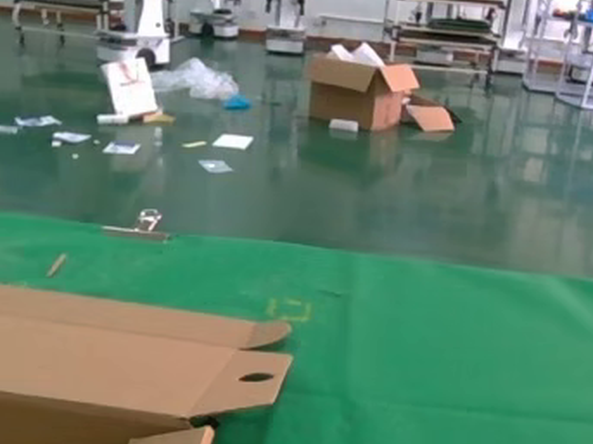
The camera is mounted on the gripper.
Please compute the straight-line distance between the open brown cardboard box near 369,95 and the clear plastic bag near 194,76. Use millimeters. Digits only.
1360

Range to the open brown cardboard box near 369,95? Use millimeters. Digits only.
4124

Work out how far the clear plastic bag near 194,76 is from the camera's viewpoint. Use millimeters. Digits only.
4724

